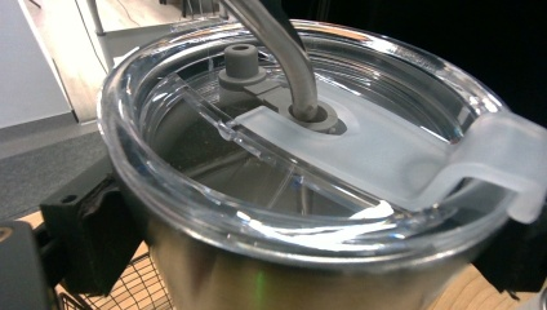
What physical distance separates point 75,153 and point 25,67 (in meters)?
0.437

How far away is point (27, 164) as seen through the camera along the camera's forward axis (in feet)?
4.002

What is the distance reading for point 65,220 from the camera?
6.1 cm

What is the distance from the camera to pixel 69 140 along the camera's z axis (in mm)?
1361

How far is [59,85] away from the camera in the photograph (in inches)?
54.97

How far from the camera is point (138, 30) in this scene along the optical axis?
1.553 metres

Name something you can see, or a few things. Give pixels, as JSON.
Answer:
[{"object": "straw", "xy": [284, 53]}]

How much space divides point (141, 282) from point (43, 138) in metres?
1.460

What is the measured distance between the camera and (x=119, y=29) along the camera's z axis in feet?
4.933

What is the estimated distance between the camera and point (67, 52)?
212.6 cm

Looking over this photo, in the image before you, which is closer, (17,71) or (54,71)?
(17,71)

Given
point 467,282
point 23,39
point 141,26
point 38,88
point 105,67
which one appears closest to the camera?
point 467,282

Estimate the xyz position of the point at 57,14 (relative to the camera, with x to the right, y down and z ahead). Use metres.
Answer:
(-2.066, -1.342, 2.666)

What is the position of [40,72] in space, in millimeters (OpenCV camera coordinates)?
(-1093, -384, 1307)

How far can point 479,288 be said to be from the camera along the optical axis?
1.030 feet

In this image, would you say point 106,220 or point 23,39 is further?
point 23,39

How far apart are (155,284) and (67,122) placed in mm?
1527
